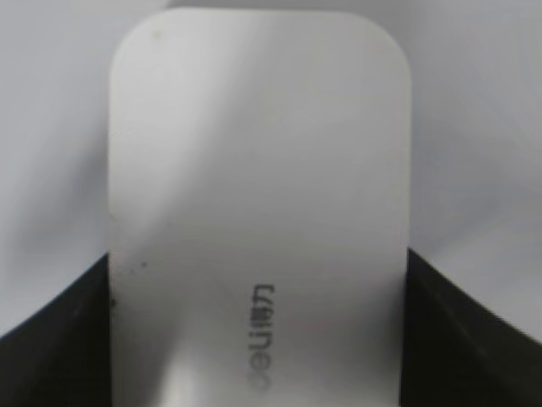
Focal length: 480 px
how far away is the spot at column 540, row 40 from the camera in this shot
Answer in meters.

0.132

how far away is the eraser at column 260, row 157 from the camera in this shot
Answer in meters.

0.095

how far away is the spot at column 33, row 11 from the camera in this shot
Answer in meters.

0.118

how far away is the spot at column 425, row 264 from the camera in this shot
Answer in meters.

0.110

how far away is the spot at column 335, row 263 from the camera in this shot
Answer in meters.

0.098

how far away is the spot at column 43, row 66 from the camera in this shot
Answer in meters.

0.120

